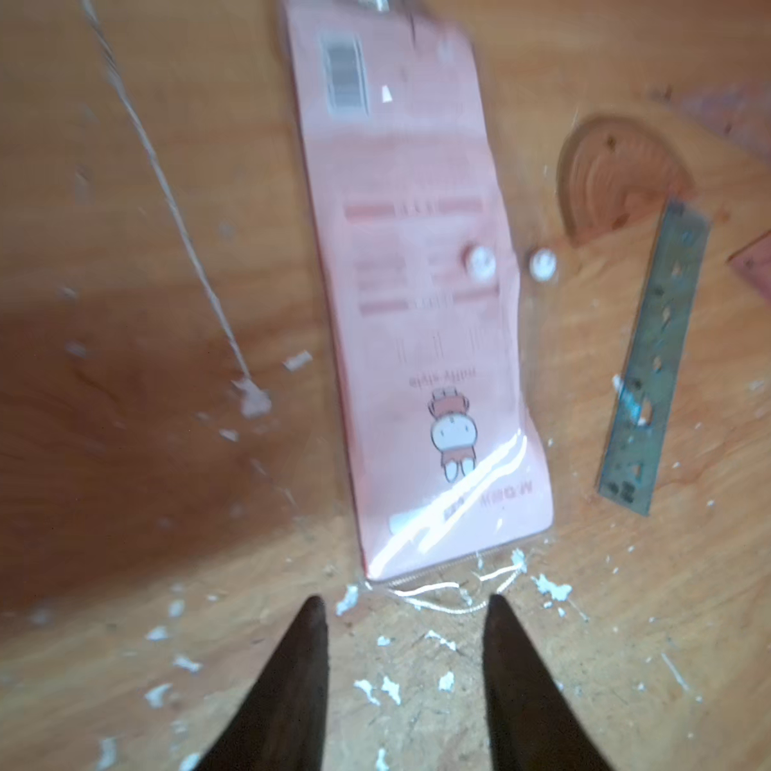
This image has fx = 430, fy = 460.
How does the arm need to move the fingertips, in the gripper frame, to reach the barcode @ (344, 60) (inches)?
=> The end effector reaches the barcode @ (344, 60) with its fingertips after moving 0.9 inches to the left, 4.6 inches up and 6.0 inches forward.
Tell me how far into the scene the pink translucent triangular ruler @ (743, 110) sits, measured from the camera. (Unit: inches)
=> The distance between the lens and the pink translucent triangular ruler @ (743, 110) is 10.8 inches.
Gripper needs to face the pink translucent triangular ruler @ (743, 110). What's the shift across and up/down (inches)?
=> To line the gripper up with the pink translucent triangular ruler @ (743, 110), it should move 8.6 inches to the right and 4.1 inches up.
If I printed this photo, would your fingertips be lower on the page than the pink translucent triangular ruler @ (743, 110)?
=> Yes.
